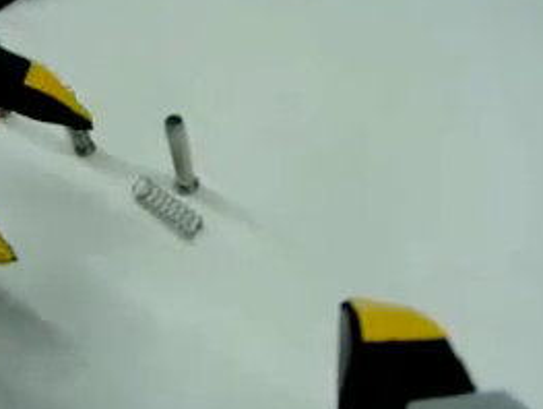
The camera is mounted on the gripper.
**Question:** How far would I have to move to get from the surface at 389,273 to the spring seen at 166,209 in a straight line in meters?
**Answer:** 0.142

**Question:** How far into the scene is the pin seen at 180,151, counting from the camera in meters?
**Answer:** 0.252

**Question:** Is the spring seen at 166,209 less than 0.6 meters away from where the picture was taken? (yes/no)
**Answer:** yes

**Question:** I'd like to know which is nearer the camera: the surface at 230,250 or the surface at 285,34.
**Answer:** surface at 230,250

**Question:** Measure the pin seen at 180,151 to the surface at 285,34, straight line. Give it in meters.
**Answer:** 0.211

**Question:** Distance from camera: which is greater, the surface at 11,387 or the surface at 83,257?
**Answer:** surface at 83,257

**Question:** How far into the scene is the surface at 358,327, counting from the camera in meters?
**Answer:** 0.108

**Question:** I'm wondering how far the surface at 83,257 is from the surface at 263,315. Give it in meters.
**Answer:** 0.113

